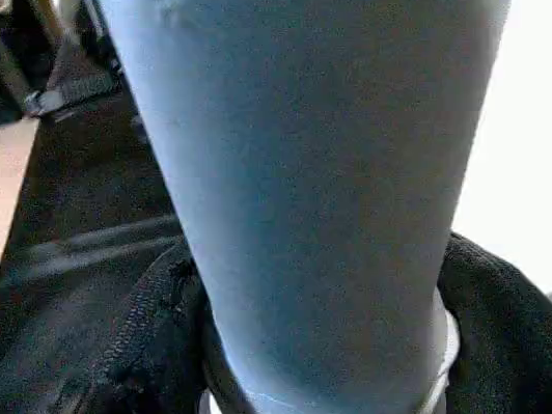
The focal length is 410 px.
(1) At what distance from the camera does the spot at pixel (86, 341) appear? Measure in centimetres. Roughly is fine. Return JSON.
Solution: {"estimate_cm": 16}
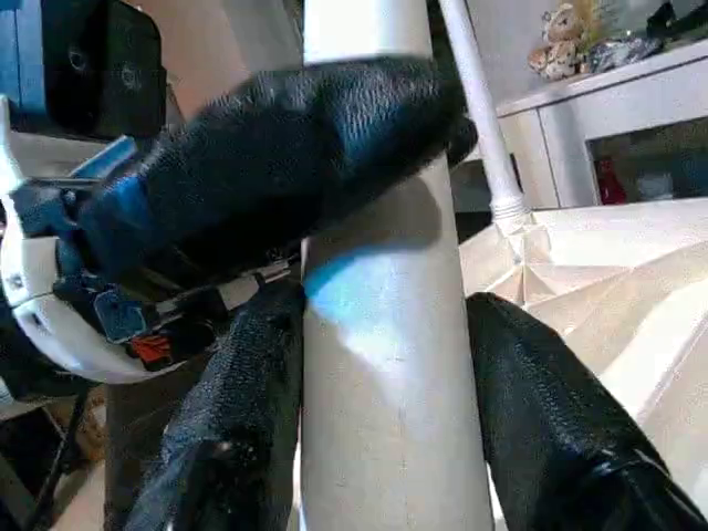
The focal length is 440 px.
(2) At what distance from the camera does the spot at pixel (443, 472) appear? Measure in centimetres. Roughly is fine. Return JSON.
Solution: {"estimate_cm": 8}
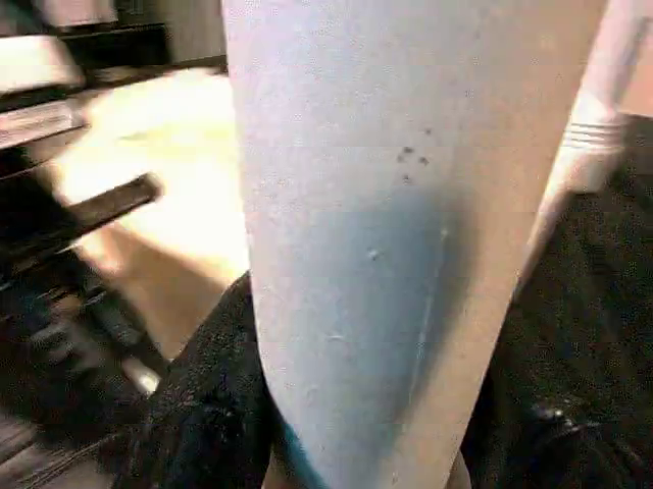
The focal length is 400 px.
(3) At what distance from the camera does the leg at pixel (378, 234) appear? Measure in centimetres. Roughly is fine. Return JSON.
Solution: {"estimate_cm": 5}
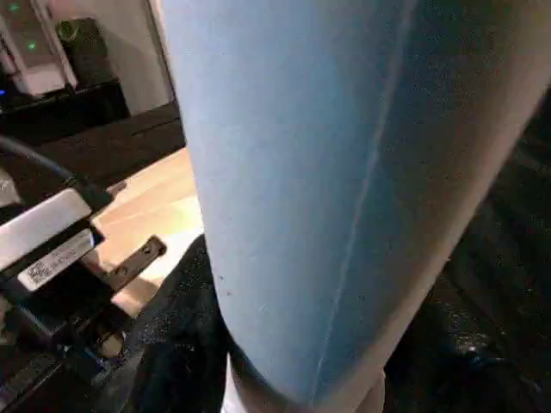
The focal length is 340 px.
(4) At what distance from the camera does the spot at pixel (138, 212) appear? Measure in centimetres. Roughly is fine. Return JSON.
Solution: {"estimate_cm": 38}
